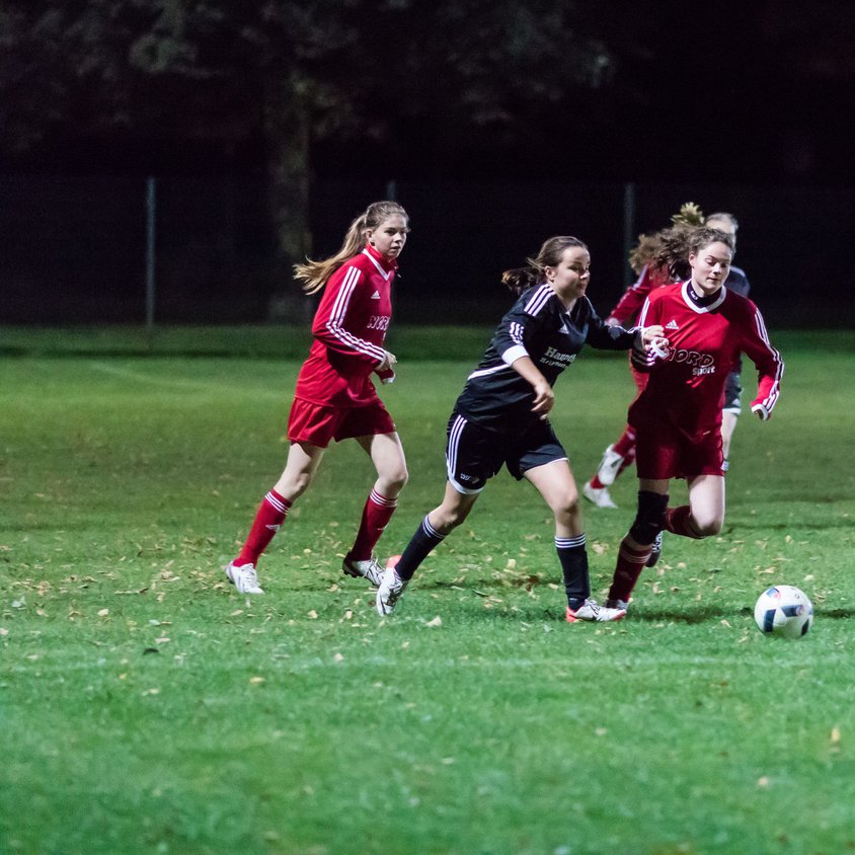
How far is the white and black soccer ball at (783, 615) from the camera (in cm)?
1533.6
